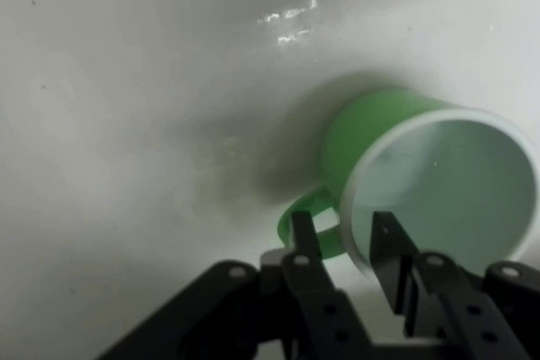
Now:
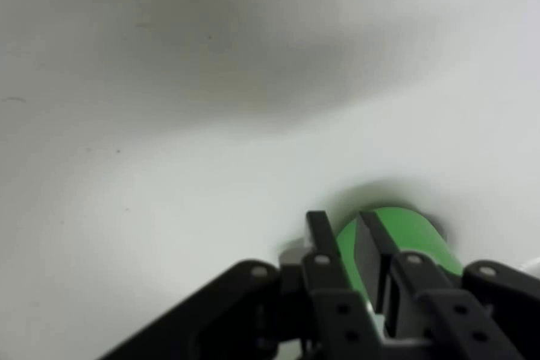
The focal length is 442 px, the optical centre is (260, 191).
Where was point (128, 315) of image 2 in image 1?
[28, 221]
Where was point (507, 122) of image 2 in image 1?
[512, 3]
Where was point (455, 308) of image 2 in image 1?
on the gripper
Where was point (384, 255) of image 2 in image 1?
on the gripper
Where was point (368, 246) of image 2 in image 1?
on the gripper
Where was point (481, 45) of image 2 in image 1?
out of view
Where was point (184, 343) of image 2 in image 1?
on the gripper
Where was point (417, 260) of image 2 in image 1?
on the gripper
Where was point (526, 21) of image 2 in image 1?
out of view
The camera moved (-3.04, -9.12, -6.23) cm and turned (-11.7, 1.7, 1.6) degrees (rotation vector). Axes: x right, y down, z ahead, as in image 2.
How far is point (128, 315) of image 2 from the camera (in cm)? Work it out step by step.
Same point in image 1: (28, 221)
Lens distortion: small
With the camera's turn undone = (28, 221) rotated by (11.7, -1.7, -1.6) degrees = (9, 137)
Shift in y = 137 − 315 = -178 px
Pixels from centre = 137 − 191 = -54 px
Depth = (focal length × move down − pixels from centre × move ahead) ÷ shift = (442 × (-9.12) − (-54) × (-6.23)) ÷ (-178) = (-4031.04 − 336.42) ÷ (-178) = -4367.46 ÷ (-178) = 24.5 cm
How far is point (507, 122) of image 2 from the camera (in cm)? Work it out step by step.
Same point in image 1: (512, 3)
Lens distortion: small
With the camera's turn undone = (512, 3) rotated by (11.7, -1.7, -1.6) degrees = (517, -119)
Shift in y = -119 − 122 = -241 px
Pixels from centre = -119 − 191 = -310 px
Depth = (focal length × move down − pixels from centre × move ahead) ÷ shift = (442 × (-9.12) − (-310) × (-6.23)) ÷ (-241) = (-4031.04 − 1931.3) ÷ (-241) = -5962.34 ÷ (-241) = 24.7 cm
